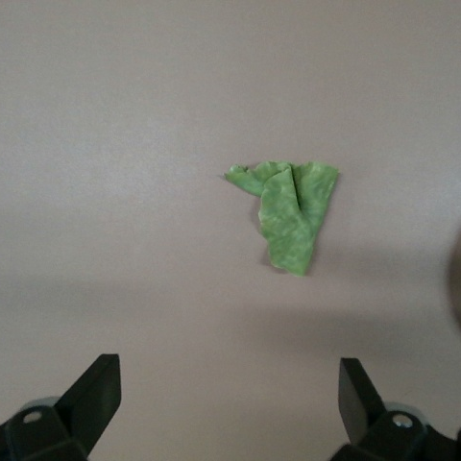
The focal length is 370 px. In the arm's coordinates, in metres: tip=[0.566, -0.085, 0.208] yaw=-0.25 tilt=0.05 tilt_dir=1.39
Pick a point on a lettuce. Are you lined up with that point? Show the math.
Lettuce: pixel (289, 211)
Going straight down, the gripper lands at: (244, 288)
Error right in the picture ~ 0.045 m
Error up in the picture ~ 0.075 m
Picture right, in the arm's axes = (cos(yaw), sin(yaw)) = (cos(-0.25), sin(-0.25)) = (0.969, -0.247)
Picture up, in the arm's axes = (-sin(yaw), cos(yaw)) = (0.247, 0.969)
Move = error right * picture right + error up * picture up = 0.045 * (0.969, -0.247) + 0.075 * (0.247, 0.969) = (0.062, 0.062) m
New position = tip + move = (0.566, -0.085) + (0.062, 0.062) = (0.628, -0.023) m
Distance to move = sqrt(0.062**2 + 0.062**2) = 0.088 m
Lined up (within 0.02 m)? 0.088 >= 0.02, so no
